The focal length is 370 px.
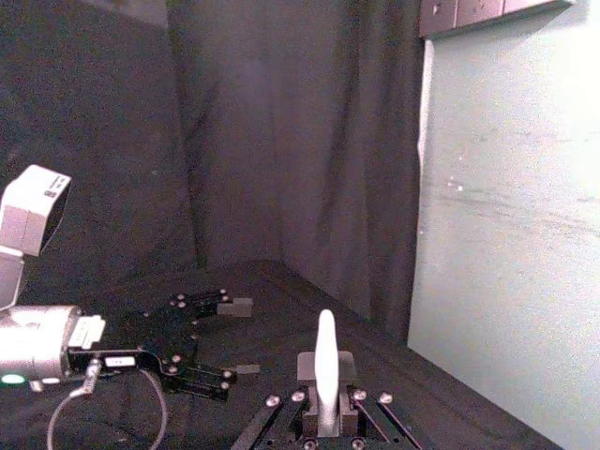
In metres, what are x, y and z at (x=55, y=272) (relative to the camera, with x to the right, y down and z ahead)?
(-0.445, 0.085, 0.668)

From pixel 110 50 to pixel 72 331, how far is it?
1.663 ft

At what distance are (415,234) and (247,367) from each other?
615 millimetres

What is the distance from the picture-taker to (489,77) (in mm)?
669

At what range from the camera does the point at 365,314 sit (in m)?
0.902

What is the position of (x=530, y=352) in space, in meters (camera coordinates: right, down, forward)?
(0.421, 0.230, 0.667)

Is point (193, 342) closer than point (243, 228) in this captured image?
Yes

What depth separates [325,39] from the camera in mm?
736

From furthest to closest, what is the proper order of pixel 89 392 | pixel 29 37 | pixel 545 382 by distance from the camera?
pixel 545 382
pixel 29 37
pixel 89 392

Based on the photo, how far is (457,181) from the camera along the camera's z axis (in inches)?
29.70

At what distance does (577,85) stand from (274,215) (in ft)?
1.908

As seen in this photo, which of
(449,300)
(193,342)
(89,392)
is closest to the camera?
(89,392)

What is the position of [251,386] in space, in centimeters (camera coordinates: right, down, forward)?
(-5.6, 18.8, 42.9)

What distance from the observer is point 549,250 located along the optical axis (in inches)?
24.35

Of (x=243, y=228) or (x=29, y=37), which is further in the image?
(x=243, y=228)

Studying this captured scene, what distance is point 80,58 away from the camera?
59.5cm

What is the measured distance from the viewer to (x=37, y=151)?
1.989ft

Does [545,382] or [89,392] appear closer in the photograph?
[89,392]

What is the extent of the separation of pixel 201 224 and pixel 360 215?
13.97 inches

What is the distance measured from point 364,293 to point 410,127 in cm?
39.7

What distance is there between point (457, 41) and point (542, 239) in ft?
1.328

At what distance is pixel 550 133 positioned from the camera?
0.595 m

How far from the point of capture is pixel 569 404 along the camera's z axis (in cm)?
62.2
